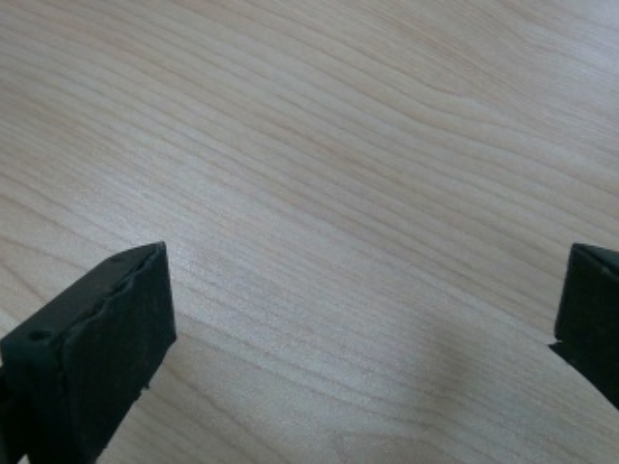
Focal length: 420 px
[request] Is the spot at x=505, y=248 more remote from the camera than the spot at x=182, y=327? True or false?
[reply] True
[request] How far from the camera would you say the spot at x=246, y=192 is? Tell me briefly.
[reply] Along the camera's viewing axis, the spot at x=246, y=192 is 13.7 cm out.
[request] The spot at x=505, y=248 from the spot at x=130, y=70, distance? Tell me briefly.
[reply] The distance from the spot at x=505, y=248 to the spot at x=130, y=70 is 14.6 cm.
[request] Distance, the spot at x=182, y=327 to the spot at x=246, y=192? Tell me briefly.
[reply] As the crow flies, the spot at x=182, y=327 to the spot at x=246, y=192 is 4.6 cm.
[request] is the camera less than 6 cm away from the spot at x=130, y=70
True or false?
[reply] False
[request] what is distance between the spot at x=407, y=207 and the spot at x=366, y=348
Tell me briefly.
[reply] Between the spot at x=407, y=207 and the spot at x=366, y=348, the distance is 5.0 cm.
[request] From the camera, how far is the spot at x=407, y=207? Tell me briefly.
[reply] The spot at x=407, y=207 lies at roughly 14.1 cm from the camera.
